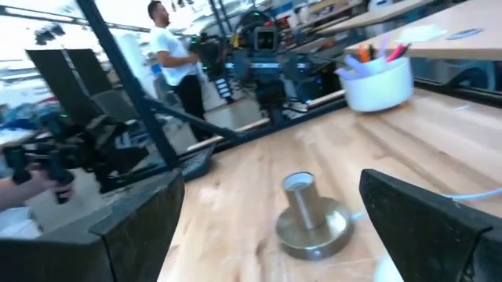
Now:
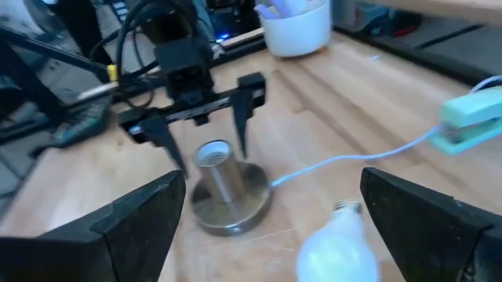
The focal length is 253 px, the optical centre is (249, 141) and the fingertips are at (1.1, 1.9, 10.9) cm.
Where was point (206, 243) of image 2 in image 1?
[290, 264]
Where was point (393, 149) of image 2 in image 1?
[487, 191]
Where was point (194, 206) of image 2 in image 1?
[279, 231]
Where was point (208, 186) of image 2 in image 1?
[293, 213]
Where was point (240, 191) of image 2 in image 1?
[321, 220]
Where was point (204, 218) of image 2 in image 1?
[288, 241]
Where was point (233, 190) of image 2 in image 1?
[314, 218]
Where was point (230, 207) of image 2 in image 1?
[311, 233]
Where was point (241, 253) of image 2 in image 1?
[322, 275]
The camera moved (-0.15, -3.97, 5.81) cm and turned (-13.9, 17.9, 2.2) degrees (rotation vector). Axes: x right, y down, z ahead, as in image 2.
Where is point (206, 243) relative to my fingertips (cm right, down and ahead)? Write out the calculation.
In image 1: (290, 264)
Lens distortion: small
With the camera's turn undone = (290, 264) rotated by (13.9, -17.9, -2.2) degrees = (213, 194)
Shift in y = 194 - 243 = -49 px
Pixels from centre = 194 - 141 = 53 px
Depth = (focal length * move down - pixels from centre * move ahead) / shift = (253 * (-3.97) - 53 * 5.81) / (-49) = (-1004.41 - 307.93) / (-49) = -1312.34 / (-49) = 26.8 cm
Right of the camera = (x - centre x) * depth / focal length = (206 - 249) * 26.8 / 253 = -4.6 cm
Down from the camera = (y - centre y) * depth / focal length = (243 - 141) * 26.8 / 253 = 10.8 cm
Offset = (right, down, depth) - fingertips = (-4.6, 10.8, 26.8) - (1.1, 1.9, 10.9) = (-5.7, 8.9, 15.9) cm
Between the fingers? no
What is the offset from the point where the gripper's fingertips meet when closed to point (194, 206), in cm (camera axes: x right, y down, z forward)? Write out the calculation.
In image 1: (279, 231)
Lens distortion: small
With the camera's turn undone = (279, 231) rotated by (13.9, -17.9, -2.2) degrees = (202, 167)
Shift in y = 167 - 206 = -39 px
Pixels from centre = 167 - 141 = 26 px
Depth = (focal length * move down - pixels from centre * move ahead) / shift = (253 * (-3.97) - 26 * 5.81) / (-39) = (-1004.41 - 151.06) / (-39) = -1155.47 / (-39) = 29.6 cm
Right of the camera = (x - centre x) * depth / focal length = (194 - 249) * 29.6 / 253 = -6.4 cm
Down from the camera = (y - centre y) * depth / focal length = (206 - 141) * 29.6 / 253 = 7.6 cm
Offset = (right, down, depth) - fingertips = (-6.4, 7.6, 29.6) - (1.1, 1.9, 10.9) = (-7.5, 5.7, 18.7) cm
Between the fingers? no
